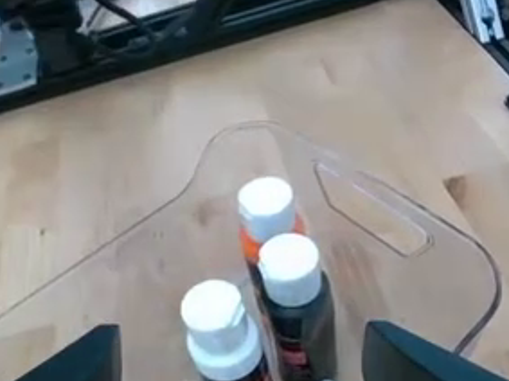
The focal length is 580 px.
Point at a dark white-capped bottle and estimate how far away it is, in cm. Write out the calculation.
Pixel: (225, 335)
Edges: (197, 368), (261, 340)
Size in the image = sqrt((261 - 197)^2 + (368 - 340)^2) = 70 px
True size ≈ 3.0 cm
Distance from the camera = focal length * true size / size in the image = 580 * 3.0 / 70 = 24.9 cm
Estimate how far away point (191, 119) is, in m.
0.507
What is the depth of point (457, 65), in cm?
46.3
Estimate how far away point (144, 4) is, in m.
0.651
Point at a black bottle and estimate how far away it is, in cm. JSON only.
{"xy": [297, 288], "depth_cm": 23.6}
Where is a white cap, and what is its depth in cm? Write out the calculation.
Pixel: (290, 252)
Edges: (290, 234), (290, 306)
Size in the image = 306 - 234 = 72 px
True size ≈ 3.0 cm
Distance from the camera = focal length * true size / size in the image = 580 * 3.0 / 72 = 24.2 cm
